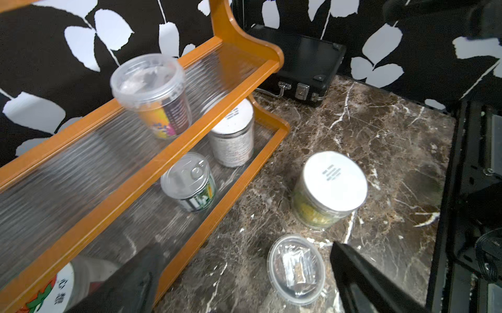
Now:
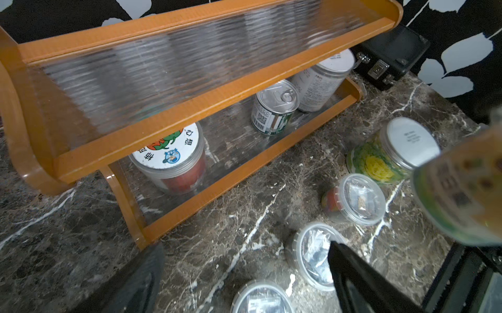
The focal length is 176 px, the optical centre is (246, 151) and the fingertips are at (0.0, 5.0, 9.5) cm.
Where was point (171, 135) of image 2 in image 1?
[39, 298]
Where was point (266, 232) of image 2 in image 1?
out of view
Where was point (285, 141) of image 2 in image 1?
[215, 213]
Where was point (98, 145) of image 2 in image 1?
out of view
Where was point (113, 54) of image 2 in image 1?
out of view
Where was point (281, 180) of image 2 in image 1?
[221, 260]
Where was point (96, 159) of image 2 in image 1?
out of view
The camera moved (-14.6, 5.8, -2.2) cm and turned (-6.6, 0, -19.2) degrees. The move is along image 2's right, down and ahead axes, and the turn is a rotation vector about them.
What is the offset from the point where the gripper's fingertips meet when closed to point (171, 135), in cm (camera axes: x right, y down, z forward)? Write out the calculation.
Same point in image 1: (39, 298)
Lens distortion: small
Corrected for the turn = (39, 298) rotated by (6.6, 0, 19.2) degrees = (20, 198)
Parallax in x = 20 - 171 = -151 px
Pixels from centre = 20 - 246 = -226 px
Depth = (focal length * move right - pixels from centre * move ahead) / parallax = (176 * (-14.6) - (-226) * (-2.2)) / (-151) = (-2569.6 - 497.2) / (-151) = -3066.8 / (-151) = 20.3 cm
Right of the camera ≈ -8.6 cm
Down from the camera ≈ -1.7 cm
From the fingertips = (right, down, depth) - fingertips = (-8.6, -1.7, 20.3) - (0.0, 5.0, 9.5) = (-8.6, -6.7, 10.8) cm
Between the fingers? no
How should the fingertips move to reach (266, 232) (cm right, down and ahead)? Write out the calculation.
Same point in image 1: out of view, so can't triangulate
Depth by eye ≈ 27.3 cm
Right of the camera ≈ 3.0 cm
Down from the camera ≈ 11.7 cm
From the fingertips = (right, down, depth) - fingertips = (3.0, 11.7, 27.3) - (0.0, 5.0, 9.5) = (3.0, 6.7, 17.8) cm
Between the fingers? no
